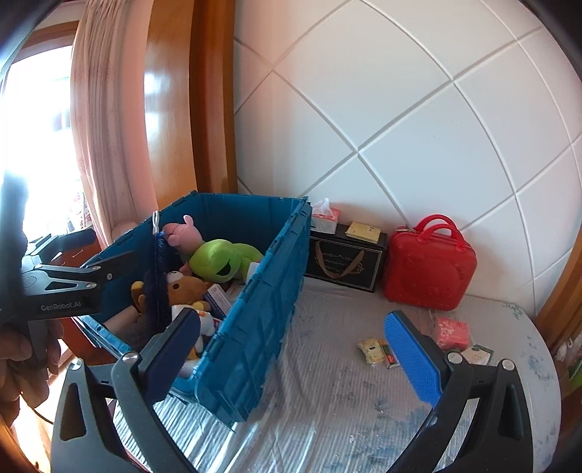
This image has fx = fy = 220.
Of the crate @ (262, 309) and the red case @ (427, 269), the one sitting further away is the red case.
The depth of the black box @ (344, 264) exceeds that of the yellow packet @ (371, 349) by 8.1 inches.
The z-distance from the camera to the spot at pixel (108, 226) is 41.1 inches.
Measured from the camera, the closer of the spot at pixel (118, 287) and the pink packet @ (451, 333) is the spot at pixel (118, 287).
